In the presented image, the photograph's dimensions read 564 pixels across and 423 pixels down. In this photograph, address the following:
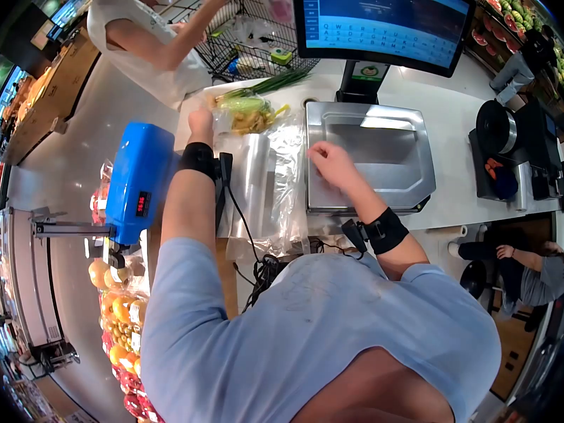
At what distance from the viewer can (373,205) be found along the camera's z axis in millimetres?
382

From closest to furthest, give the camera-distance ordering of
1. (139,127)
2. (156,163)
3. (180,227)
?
(180,227)
(139,127)
(156,163)

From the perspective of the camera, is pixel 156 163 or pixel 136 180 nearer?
pixel 136 180

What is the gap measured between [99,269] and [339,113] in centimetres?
90.8

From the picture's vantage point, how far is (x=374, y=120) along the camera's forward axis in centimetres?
53.2

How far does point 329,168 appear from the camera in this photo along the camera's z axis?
1.318 feet

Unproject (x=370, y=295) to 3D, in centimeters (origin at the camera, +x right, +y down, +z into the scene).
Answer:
(12.3, 11.6, 26.8)

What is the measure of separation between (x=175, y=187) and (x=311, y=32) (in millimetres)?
385

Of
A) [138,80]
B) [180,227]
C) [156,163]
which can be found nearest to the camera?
[180,227]

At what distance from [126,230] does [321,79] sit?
78.7cm

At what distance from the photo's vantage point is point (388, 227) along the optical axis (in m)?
0.369

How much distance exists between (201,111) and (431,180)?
2.036ft

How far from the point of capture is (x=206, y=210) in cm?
33.5

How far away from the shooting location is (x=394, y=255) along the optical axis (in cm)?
35.7

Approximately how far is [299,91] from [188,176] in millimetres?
569

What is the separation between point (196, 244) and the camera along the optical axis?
0.896 ft

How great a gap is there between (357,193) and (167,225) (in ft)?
1.093

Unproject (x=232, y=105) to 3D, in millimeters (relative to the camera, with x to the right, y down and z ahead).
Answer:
(-166, -356, 659)

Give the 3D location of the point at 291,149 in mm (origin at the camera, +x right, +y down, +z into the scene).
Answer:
(30, -201, 686)

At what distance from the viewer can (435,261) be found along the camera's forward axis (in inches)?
52.03

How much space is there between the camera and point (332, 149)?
1.340ft

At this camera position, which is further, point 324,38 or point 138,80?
point 138,80
